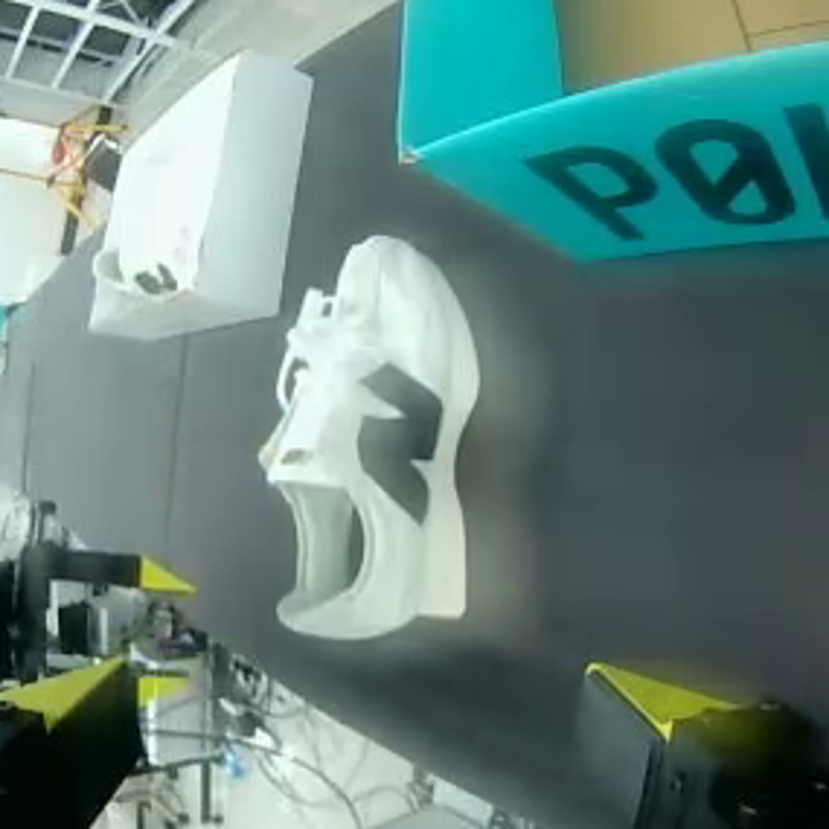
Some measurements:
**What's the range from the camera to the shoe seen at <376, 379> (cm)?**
40.0 centimeters

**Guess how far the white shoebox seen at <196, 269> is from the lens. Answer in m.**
0.553 meters

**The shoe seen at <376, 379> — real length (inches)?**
11.0 inches

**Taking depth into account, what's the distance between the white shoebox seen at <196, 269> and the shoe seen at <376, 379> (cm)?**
26.0 centimeters

